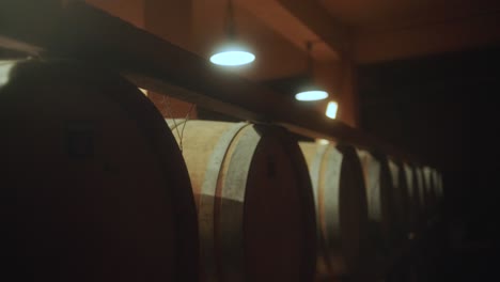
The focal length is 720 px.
* **estimated depth of the wooden barrel near (338, 207):** 3.4 m.
* **the wooden barrel near (338, 207) / point (223, 221) distance:** 0.8 m.
* **point (17, 223) camera distance:** 2.3 m.
* **Euclidean distance point (17, 223) to point (95, 175):** 0.3 m.
